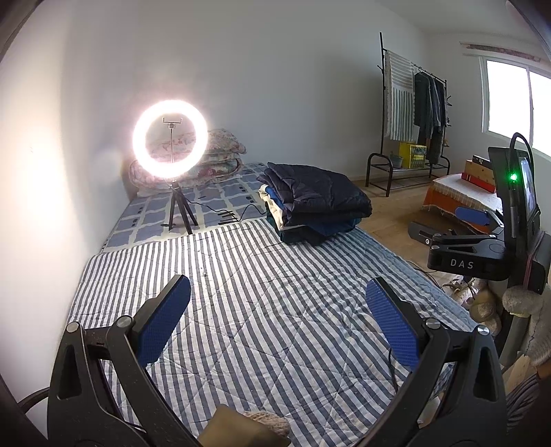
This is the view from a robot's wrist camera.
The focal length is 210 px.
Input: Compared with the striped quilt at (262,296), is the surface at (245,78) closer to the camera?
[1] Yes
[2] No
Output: 2
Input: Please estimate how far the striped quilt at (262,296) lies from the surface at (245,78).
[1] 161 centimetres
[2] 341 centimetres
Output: 1
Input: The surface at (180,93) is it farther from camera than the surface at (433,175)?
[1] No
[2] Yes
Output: 1
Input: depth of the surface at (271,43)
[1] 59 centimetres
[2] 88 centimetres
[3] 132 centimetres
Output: 3
